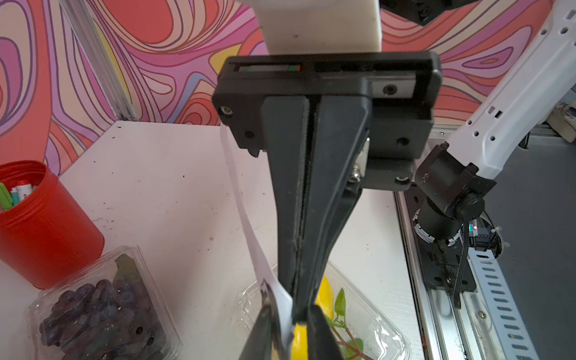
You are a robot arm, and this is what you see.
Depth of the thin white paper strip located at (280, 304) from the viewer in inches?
Maybe 3.6 in.
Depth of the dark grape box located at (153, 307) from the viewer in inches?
Maybe 13.1 in.
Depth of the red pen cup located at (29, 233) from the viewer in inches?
Maybe 13.8 in.
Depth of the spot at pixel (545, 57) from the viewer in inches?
Maybe 10.8 in.
